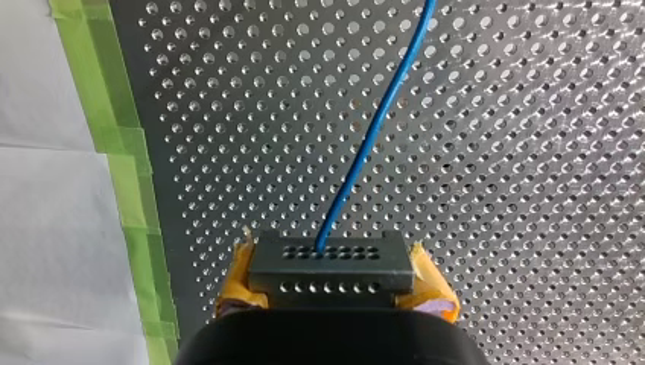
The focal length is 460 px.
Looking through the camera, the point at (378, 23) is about 35.5 cm away.
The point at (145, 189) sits 44.6 cm from the camera.
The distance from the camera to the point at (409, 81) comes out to 37.3 cm.
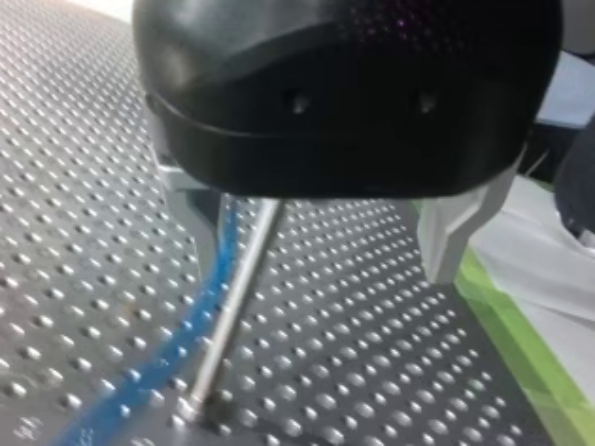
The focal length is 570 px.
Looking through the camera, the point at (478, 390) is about 32.3 cm away.
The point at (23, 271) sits 26.6 cm from the camera.
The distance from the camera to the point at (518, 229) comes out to 66.7 cm.
